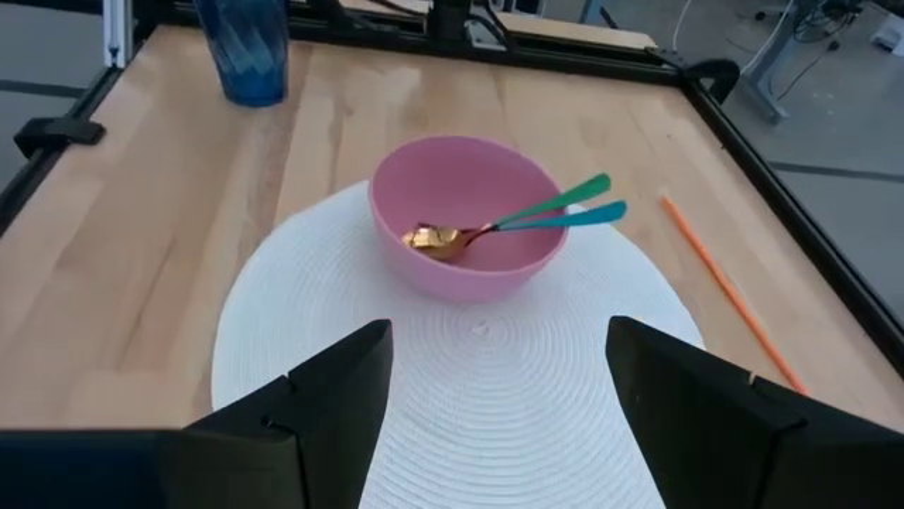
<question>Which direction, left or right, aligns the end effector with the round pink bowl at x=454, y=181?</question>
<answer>left</answer>
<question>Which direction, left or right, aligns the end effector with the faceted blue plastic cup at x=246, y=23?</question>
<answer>left</answer>
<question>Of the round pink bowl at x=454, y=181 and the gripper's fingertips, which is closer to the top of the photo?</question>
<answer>the round pink bowl at x=454, y=181</answer>
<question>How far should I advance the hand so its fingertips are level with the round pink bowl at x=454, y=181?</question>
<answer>29.9 cm</answer>
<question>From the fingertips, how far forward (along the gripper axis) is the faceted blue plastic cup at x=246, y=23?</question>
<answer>37.0 cm</answer>
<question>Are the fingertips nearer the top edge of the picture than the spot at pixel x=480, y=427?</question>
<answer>yes</answer>
